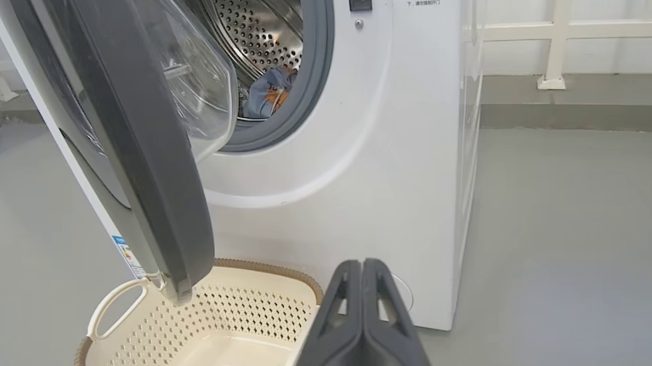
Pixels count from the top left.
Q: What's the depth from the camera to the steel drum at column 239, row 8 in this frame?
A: 75.9 centimetres.
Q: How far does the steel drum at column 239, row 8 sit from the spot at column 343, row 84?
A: 41.6 centimetres.
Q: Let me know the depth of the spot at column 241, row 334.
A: 63.8 centimetres.
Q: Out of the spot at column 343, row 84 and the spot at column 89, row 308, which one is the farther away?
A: The spot at column 89, row 308.
